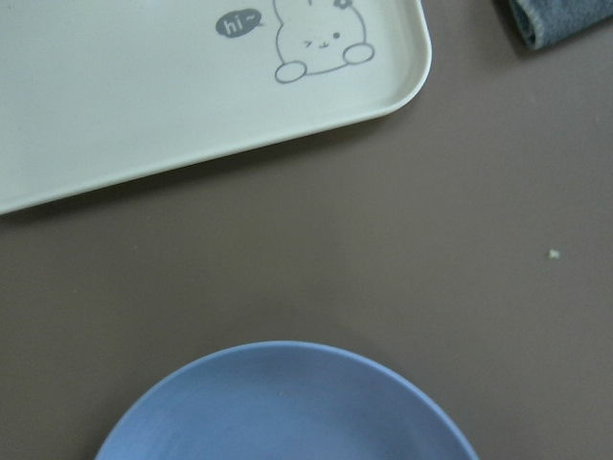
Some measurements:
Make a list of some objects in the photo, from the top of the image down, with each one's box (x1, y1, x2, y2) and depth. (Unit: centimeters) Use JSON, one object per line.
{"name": "white tray", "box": [0, 0, 431, 213], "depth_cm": 27.1}
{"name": "blue plate", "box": [96, 341, 478, 460], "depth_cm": 24.8}

